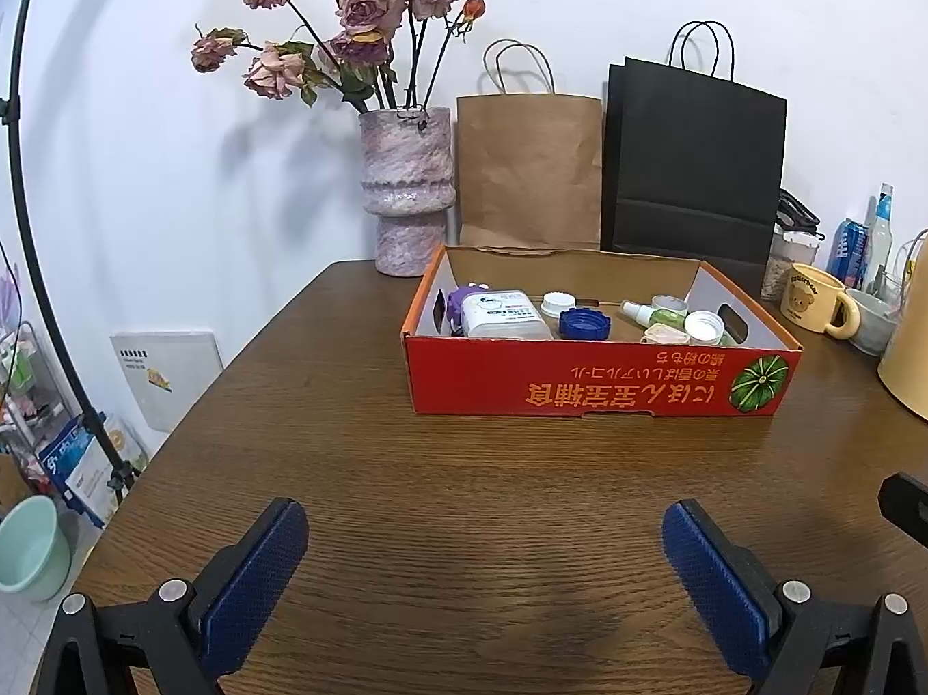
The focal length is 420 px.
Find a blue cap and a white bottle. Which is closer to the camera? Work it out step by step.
Blue cap: at (584, 324), depth ≈ 40.9 cm
White bottle: at (503, 313), depth ≈ 33.3 cm
Depths: 33.3 < 40.9
Closer: white bottle
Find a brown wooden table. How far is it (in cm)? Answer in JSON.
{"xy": [417, 463], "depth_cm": 28.0}
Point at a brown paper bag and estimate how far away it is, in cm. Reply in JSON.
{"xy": [527, 171], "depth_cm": 52.2}
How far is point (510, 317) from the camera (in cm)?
32.9
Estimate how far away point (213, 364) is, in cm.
81.3
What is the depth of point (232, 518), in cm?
22.9
